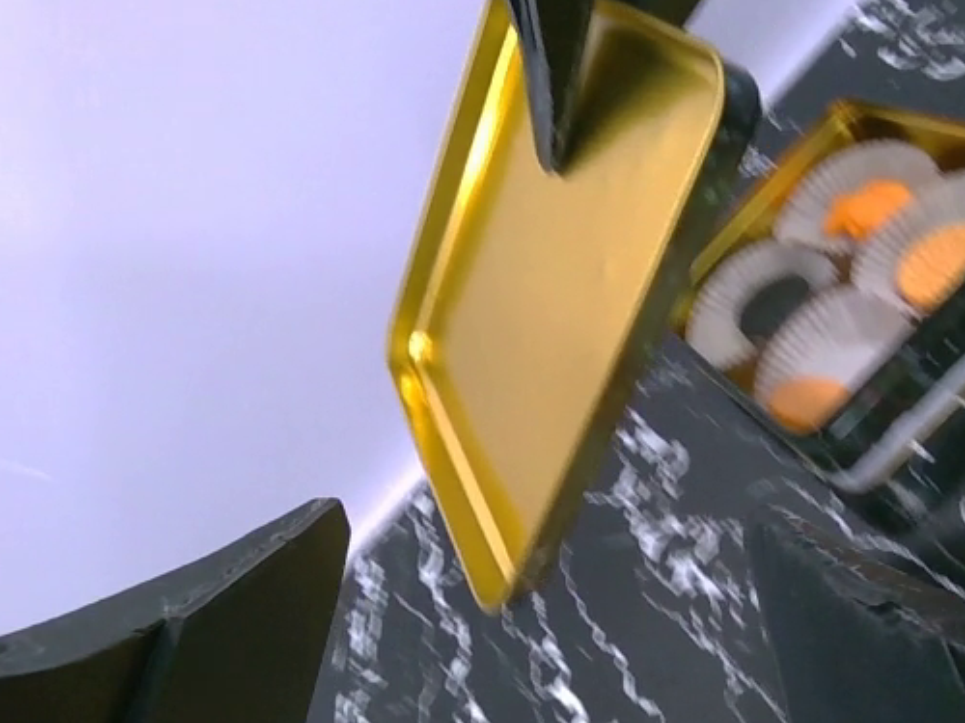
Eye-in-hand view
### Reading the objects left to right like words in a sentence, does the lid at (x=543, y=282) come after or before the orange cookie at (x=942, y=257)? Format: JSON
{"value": "before"}

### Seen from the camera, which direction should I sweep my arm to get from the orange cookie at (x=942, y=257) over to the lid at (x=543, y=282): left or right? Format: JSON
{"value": "left"}

